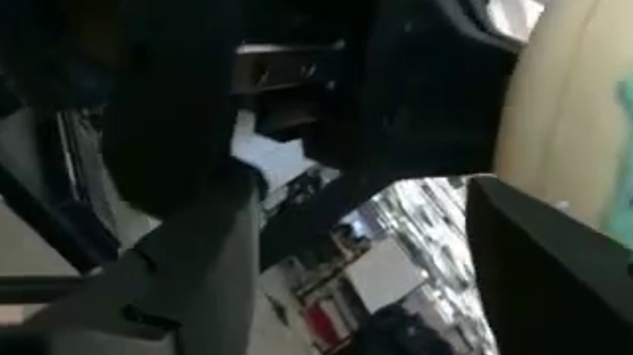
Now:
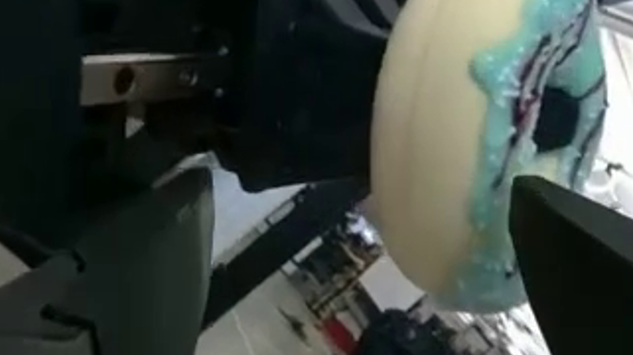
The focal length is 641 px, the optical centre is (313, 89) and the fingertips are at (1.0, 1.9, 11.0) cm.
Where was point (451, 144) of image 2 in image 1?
[591, 161]
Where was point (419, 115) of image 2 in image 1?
[559, 130]
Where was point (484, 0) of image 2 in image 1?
[631, 21]
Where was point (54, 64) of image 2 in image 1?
[214, 53]
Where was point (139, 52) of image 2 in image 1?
[269, 42]
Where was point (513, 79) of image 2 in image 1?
out of view
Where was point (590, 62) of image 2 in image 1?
out of view
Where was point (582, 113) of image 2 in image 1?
out of view
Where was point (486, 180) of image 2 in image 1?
[624, 199]
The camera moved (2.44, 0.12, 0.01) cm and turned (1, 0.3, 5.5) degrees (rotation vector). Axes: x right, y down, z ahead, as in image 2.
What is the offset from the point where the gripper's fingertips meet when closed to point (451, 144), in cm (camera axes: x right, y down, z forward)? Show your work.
Match in image 1: (591, 161)
Lens distortion: small
Without the rotation = (591, 161) rotated by (-1, -0.3, -5.5) degrees = (594, 145)
Shift in x = 594 − 451 = 143 px
Pixels from centre = 594 − 313 = 281 px
Depth = (focal length × move right − pixels from centre × move ahead) ÷ shift = (641 × 2.44 − 281 × 0.01) ÷ 143 = (1564.04 − 2.81) ÷ 143 = 1561.23 ÷ 143 = 10.9 cm
Right of the camera = (x − centre x) × depth ÷ focal length = (451 − 313) × 10.9 ÷ 641 = 2.3 cm
Down from the camera = (y − centre y) × depth ÷ focal length = (144 − 89) × 10.9 ÷ 641 = 0.9 cm
From the fingertips = (right, down, depth) − fingertips = (2.3, 0.9, 10.9) − (1.0, 1.9, 11.0) = (1.3, -1.0, -0.1) cm
Between the fingers? yes
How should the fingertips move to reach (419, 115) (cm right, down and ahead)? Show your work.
Match in image 1: (559, 130)
Lens distortion: small
Without the rotation = (559, 130) rotated by (-1, -0.3, -5.5) degrees = (559, 118)
Shift in x = 559 − 419 = 140 px
Pixels from centre = 559 − 313 = 246 px
Depth = (focal length × move right − pixels from centre × move ahead) ÷ shift = (641 × 2.44 − 246 × 0.01) ÷ 140 = (1564.04 − 2.46) ÷ 140 = 1561.58 ÷ 140 = 11.2 cm
Right of the camera = (x − centre x) × depth ÷ focal length = (419 − 313) × 11.2 ÷ 641 = 1.9 cm
Down from the camera = (y − centre y) × depth ÷ focal length = (115 − 89) × 11.2 ÷ 641 = 0.5 cm
From the fingertips = (right, down, depth) − fingertips = (1.9, 0.5, 11.2) − (1.0, 1.9, 11.0) = (0.9, -1.4, 0.2) cm
Between the fingers? maybe
